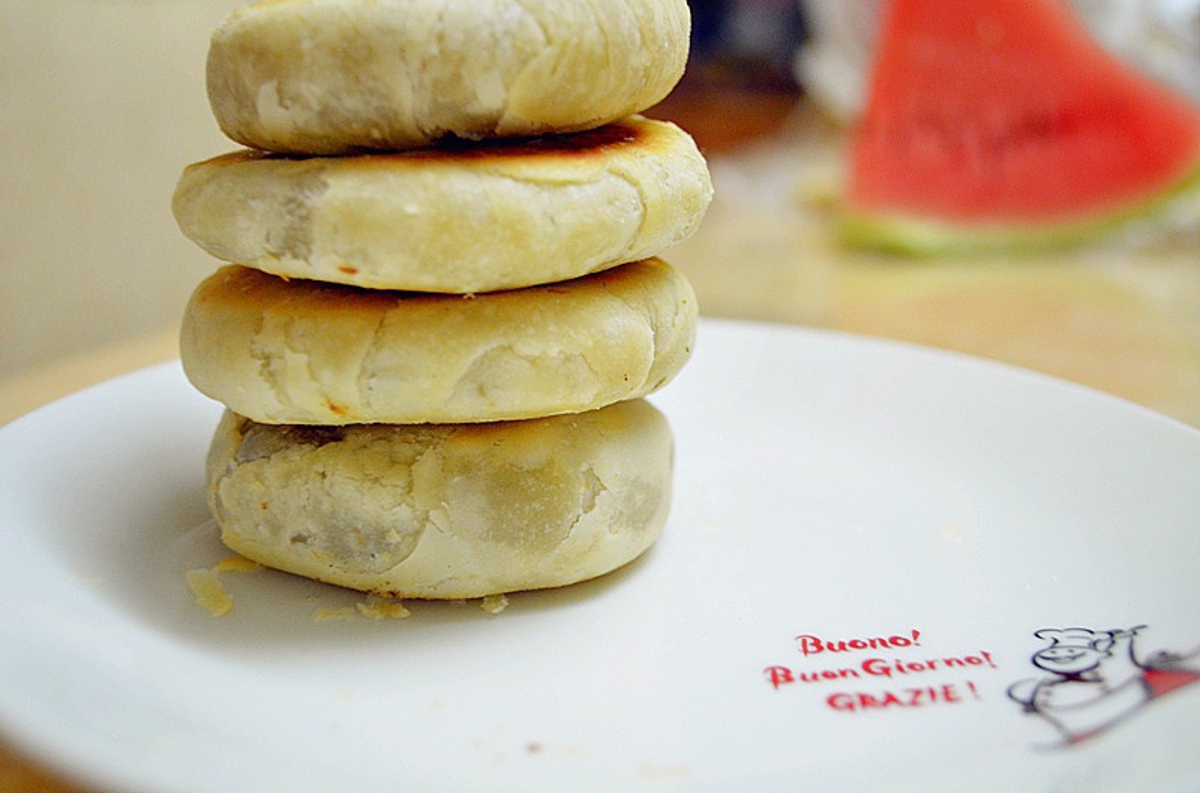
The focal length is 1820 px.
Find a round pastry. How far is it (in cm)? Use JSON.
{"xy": [452, 207], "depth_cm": 23.5}
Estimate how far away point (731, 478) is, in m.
0.304
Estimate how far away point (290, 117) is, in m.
0.242
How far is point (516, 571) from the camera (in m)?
0.257
